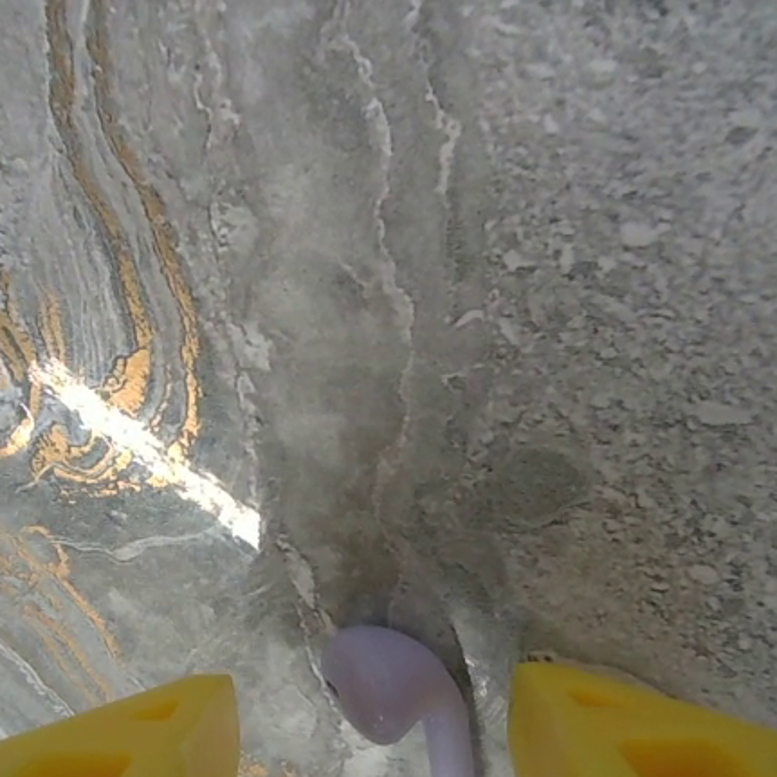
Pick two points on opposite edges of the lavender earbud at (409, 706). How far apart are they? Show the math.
True size ≈ 2.8 cm
Edges: (336, 634), (473, 768)
Size in pixels = √((473 − 336)² + (768 − 634)²) = 192 px
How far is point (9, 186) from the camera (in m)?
0.095
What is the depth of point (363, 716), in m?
0.094
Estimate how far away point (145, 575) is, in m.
0.108
